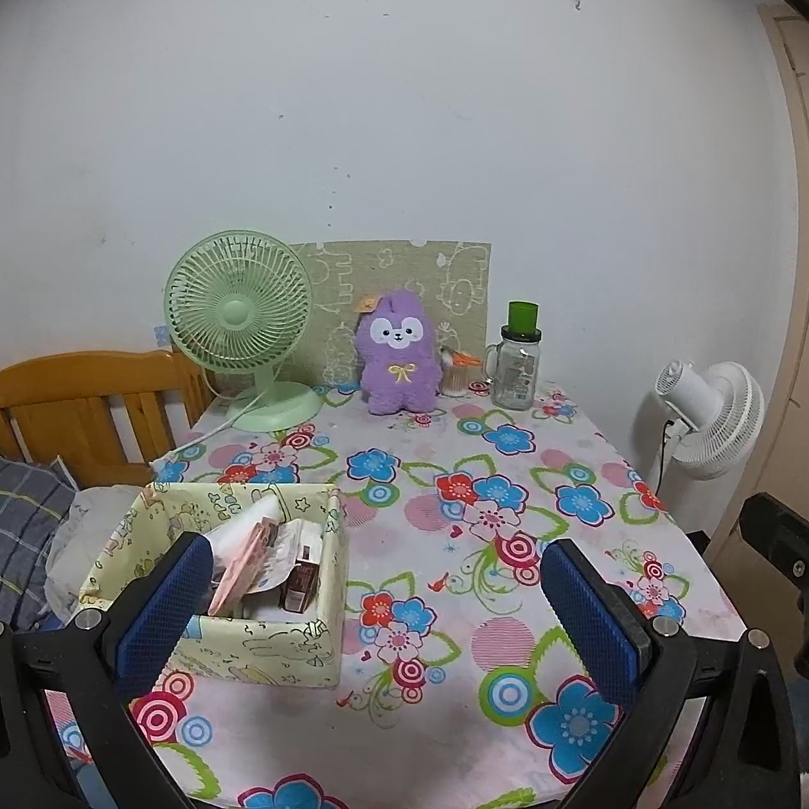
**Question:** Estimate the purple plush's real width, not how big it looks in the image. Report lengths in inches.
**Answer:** 5.0

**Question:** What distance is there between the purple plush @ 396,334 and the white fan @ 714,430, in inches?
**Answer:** 28.0

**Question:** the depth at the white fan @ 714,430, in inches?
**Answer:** 24.1

